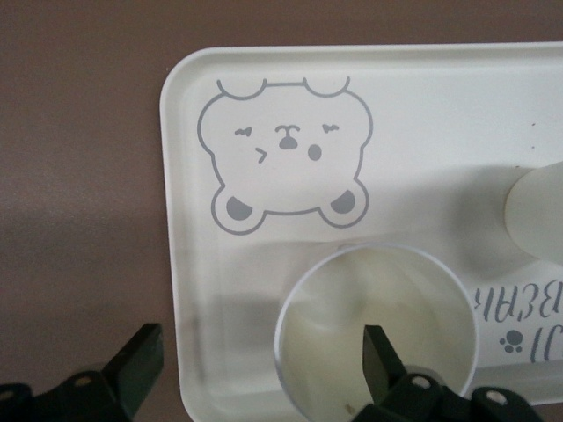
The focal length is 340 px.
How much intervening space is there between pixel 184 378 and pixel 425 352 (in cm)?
13.1

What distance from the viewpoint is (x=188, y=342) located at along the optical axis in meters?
0.20

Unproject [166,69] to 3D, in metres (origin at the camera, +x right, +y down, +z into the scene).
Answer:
(-0.068, -0.084, 0.197)

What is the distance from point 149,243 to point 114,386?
98 mm

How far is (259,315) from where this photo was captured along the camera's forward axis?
0.665 feet

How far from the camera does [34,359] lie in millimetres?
195

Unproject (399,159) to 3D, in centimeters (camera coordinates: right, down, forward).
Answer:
(7.1, -3.4, 20.8)

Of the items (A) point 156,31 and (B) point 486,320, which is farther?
(B) point 486,320

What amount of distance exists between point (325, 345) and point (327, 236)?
0.210 feet

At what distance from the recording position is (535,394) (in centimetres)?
21.5

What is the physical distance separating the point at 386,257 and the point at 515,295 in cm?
9.8

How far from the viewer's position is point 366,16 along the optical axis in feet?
0.68

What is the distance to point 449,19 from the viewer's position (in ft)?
0.69

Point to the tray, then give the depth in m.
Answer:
[422,98], 0.208 m

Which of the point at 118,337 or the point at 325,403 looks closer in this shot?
the point at 325,403

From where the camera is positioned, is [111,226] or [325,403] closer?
[325,403]

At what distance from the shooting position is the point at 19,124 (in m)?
0.19

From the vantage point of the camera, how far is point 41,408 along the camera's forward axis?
100 mm
